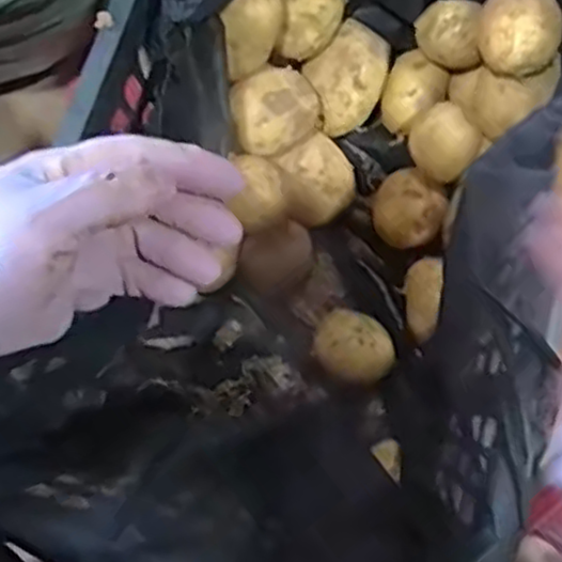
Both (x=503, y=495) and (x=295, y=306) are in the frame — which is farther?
(x=295, y=306)

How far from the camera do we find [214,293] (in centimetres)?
73.6

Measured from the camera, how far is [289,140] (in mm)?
671

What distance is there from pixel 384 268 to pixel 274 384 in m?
0.151

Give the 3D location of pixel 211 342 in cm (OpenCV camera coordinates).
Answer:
(-6.5, 5.7, 74.1)

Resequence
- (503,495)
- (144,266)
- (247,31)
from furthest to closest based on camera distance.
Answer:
(247,31)
(503,495)
(144,266)

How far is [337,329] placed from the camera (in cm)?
68.3

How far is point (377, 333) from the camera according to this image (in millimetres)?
680

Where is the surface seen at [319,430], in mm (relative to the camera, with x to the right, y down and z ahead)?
(32, 121, 636)

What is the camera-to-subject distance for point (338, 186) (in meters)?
0.701

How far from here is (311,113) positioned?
663 millimetres

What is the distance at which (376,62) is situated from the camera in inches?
27.36

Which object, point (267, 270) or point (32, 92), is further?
point (32, 92)

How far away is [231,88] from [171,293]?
317mm

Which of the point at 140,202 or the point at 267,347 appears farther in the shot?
the point at 267,347

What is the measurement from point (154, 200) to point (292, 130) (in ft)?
1.115

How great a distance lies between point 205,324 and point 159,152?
400 mm

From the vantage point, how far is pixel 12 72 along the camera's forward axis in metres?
0.737

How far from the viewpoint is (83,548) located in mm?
451

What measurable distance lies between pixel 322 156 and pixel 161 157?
0.363 m

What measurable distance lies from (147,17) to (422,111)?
0.873 feet

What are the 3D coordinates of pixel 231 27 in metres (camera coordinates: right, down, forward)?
(-0.040, -0.204, 0.617)

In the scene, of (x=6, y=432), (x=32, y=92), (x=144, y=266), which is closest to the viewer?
(x=144, y=266)
